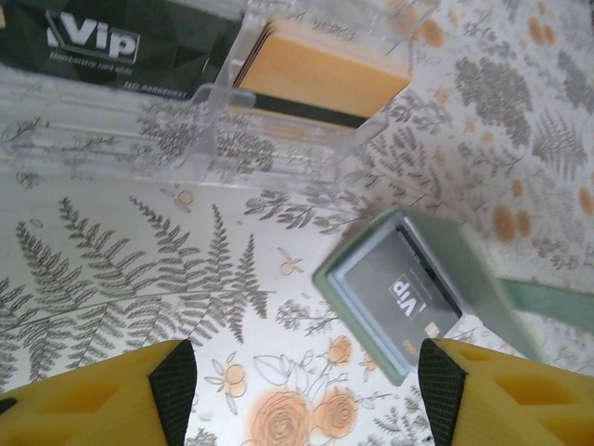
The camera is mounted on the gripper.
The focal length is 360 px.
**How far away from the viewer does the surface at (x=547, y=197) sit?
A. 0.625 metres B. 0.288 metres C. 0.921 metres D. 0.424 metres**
D

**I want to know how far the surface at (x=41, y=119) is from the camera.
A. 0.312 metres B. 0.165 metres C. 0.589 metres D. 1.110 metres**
B

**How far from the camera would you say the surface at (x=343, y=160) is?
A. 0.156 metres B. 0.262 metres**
B

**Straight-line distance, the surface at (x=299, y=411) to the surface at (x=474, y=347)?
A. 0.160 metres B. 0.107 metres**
A

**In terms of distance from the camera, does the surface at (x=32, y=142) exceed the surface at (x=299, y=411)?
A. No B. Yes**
A

